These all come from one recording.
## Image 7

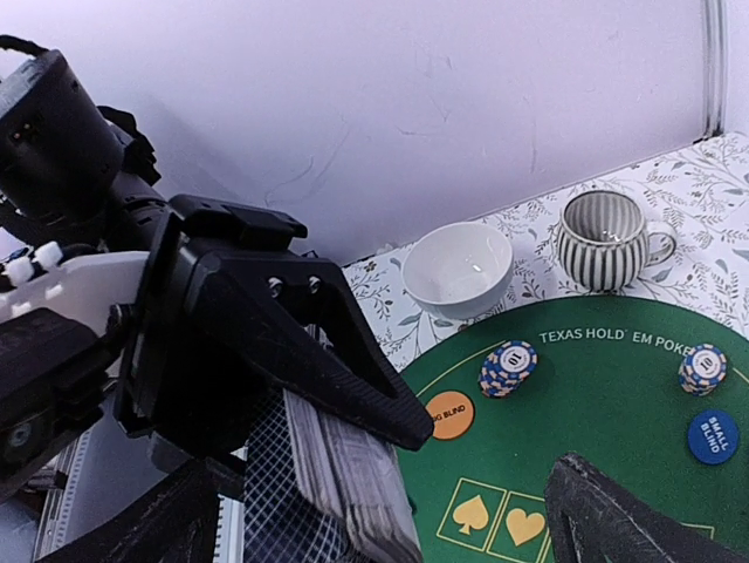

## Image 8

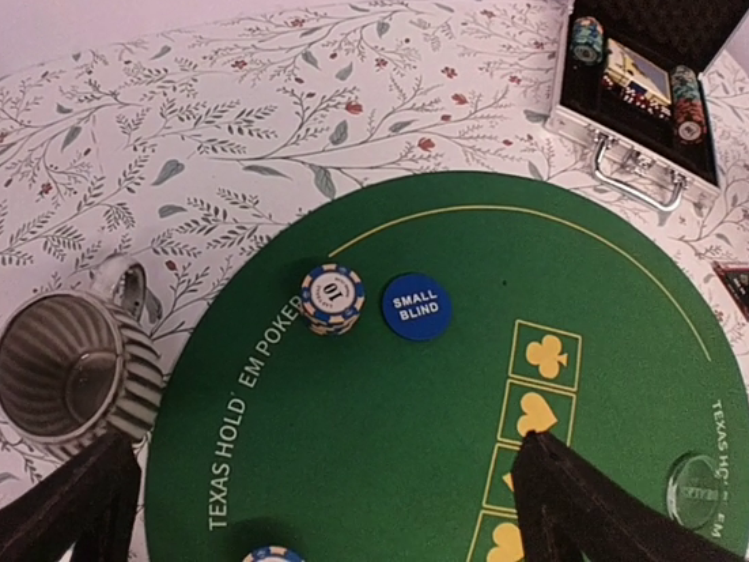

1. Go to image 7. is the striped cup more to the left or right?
right
